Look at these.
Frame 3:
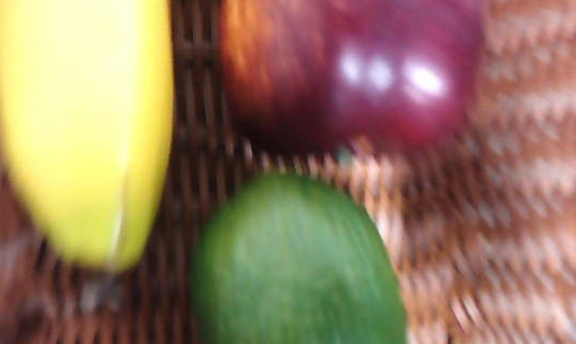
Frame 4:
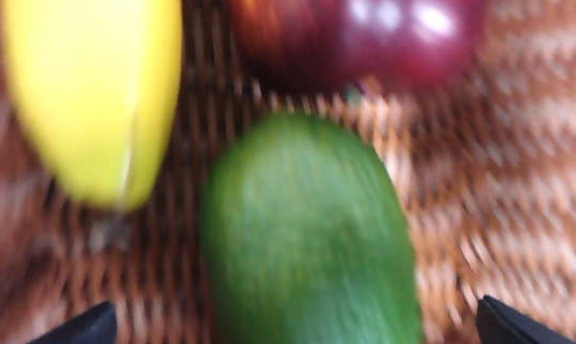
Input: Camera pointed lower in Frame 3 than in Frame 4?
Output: No
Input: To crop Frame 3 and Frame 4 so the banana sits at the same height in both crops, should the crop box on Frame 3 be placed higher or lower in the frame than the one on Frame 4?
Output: Lower
